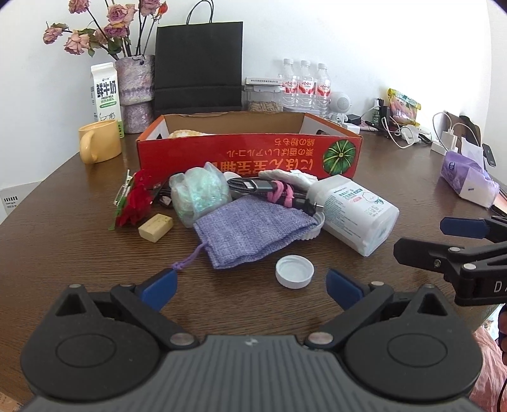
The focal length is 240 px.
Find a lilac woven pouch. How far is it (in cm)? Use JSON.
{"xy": [247, 229], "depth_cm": 19.5}
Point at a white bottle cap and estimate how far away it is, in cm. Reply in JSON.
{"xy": [294, 271], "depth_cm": 18.2}
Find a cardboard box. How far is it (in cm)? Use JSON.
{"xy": [245, 143], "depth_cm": 29.7}
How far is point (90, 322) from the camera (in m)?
0.056
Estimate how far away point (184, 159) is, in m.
0.292
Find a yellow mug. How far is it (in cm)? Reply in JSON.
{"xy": [99, 138], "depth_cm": 39.1}
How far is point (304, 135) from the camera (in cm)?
30.7
